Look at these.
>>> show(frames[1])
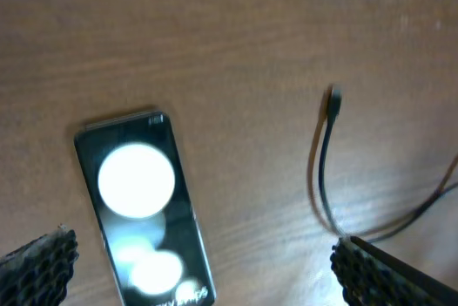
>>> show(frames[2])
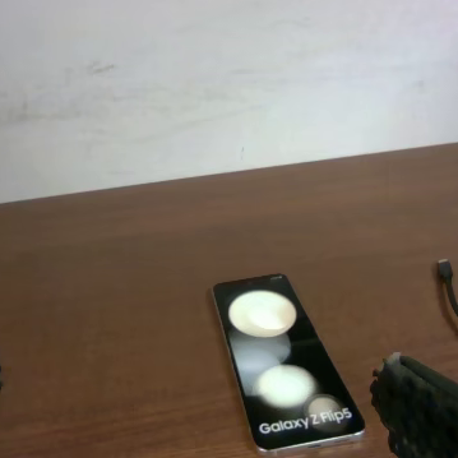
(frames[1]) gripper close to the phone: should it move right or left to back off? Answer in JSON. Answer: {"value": "right"}
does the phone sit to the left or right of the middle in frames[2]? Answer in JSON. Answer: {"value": "right"}
